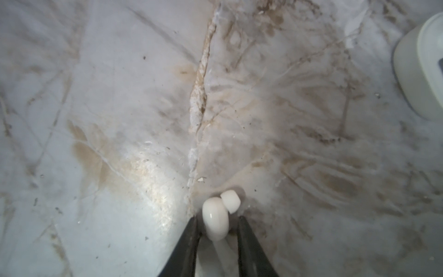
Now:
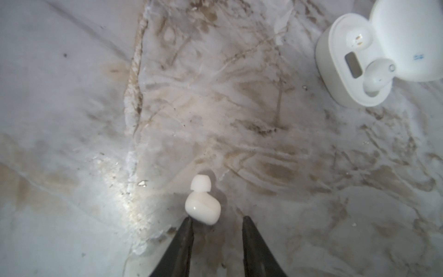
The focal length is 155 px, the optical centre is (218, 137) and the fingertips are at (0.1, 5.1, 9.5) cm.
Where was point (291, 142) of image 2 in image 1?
[357, 154]
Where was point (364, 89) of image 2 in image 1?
out of view
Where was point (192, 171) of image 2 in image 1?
[249, 173]
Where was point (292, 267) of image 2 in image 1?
out of view
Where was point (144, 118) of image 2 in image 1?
[206, 118]
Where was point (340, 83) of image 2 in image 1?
[428, 92]
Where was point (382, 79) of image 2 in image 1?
out of view
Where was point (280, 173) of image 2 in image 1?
[342, 187]
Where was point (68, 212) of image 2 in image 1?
[136, 197]
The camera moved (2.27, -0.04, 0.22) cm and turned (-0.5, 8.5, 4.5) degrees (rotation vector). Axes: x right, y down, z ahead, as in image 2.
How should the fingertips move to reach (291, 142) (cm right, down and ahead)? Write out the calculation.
Match in image 1: (357, 154)
Lens distortion: small
Corrected for the turn = (357, 154) rotated by (0.5, -8.5, -4.5) degrees = (321, 142)
Shift in x = 321 - 291 = 30 px
Pixels from centre = 321 - 218 = 103 px
Depth = (focal length * move right - pixels from centre * move ahead) / shift = (155 * 2.27 - 103 * 0.22) / 30 = (351.85 - 22.66) / 30 = 329.19 / 30 = 11.0 cm
Right of the camera = (x - centre x) * depth / focal length = (291 - 218) * 11.0 / 155 = 5.2 cm
Down from the camera = (y - centre y) * depth / focal length = (142 - 137) * 11.0 / 155 = 0.4 cm
Offset = (right, down, depth) - fingertips = (5.2, 0.4, 11.0) - (0.1, 5.1, 9.5) = (5.1, -4.7, 1.5) cm
Is that point where the fingertips would close? no
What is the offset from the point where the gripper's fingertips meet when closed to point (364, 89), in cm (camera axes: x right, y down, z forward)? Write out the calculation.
Match in image 1: out of view, so can't triangulate
Depth ≈ 10.2 cm
Right of the camera ≈ 9.7 cm
Down from the camera ≈ -2.9 cm
Offset = (right, down, depth) - fingertips = (9.7, -2.9, 10.2) - (0.1, 5.1, 9.5) = (9.6, -8.0, 0.7) cm
Is that point where the fingertips would close? no
